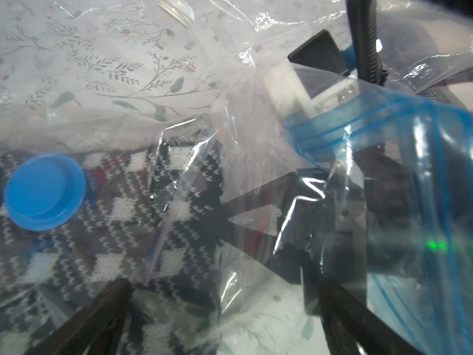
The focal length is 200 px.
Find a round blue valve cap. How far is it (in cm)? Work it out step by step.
Location: (45, 191)
Opposite edges: (26, 161), (64, 222)
Size in the image = √((64 − 26)² + (222 − 161)²) = 72 px
True size ≈ 4.6 cm
Distance from the camera = focal length × true size / size in the image = 200 × 4.6 / 72 = 12.8 cm
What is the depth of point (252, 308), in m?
0.174
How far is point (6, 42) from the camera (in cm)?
28.8
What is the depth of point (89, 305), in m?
0.075
